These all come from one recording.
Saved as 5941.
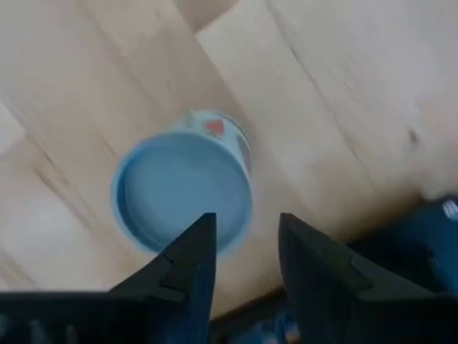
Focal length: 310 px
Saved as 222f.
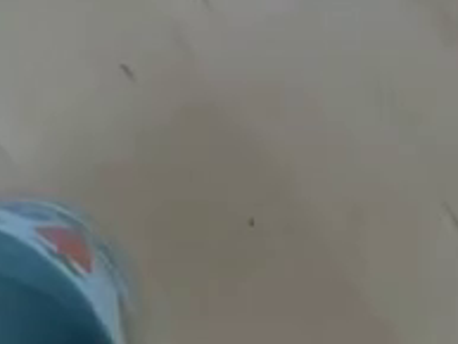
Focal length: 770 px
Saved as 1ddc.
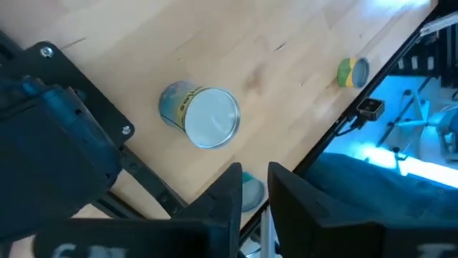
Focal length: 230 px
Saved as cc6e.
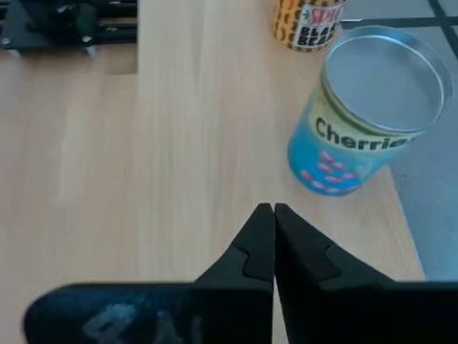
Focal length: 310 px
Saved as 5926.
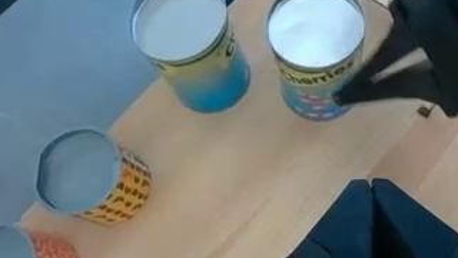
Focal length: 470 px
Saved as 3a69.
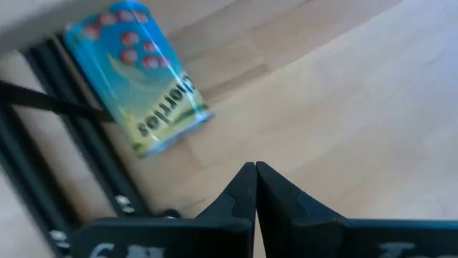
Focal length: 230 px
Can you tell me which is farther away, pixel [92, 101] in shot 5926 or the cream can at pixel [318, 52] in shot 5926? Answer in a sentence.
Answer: Of pixel [92, 101] in shot 5926 and the cream can at pixel [318, 52] in shot 5926, the one farther from the camera is pixel [92, 101] in shot 5926.
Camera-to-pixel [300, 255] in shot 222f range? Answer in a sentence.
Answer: Looking through the camera, pixel [300, 255] in shot 222f is about 0.188m away.
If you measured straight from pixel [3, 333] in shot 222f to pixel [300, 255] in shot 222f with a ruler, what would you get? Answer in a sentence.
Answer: Measured point to point, pixel [3, 333] in shot 222f and pixel [300, 255] in shot 222f are 0.092m apart.
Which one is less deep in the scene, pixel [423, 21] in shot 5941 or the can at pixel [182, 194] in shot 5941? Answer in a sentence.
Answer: Measured from the camera, the closer of pixel [423, 21] in shot 5941 and the can at pixel [182, 194] in shot 5941 is the can at pixel [182, 194] in shot 5941.
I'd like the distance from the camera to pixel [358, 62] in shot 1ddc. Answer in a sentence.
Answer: In camera coordinates, pixel [358, 62] in shot 1ddc has a depth of 0.472m.
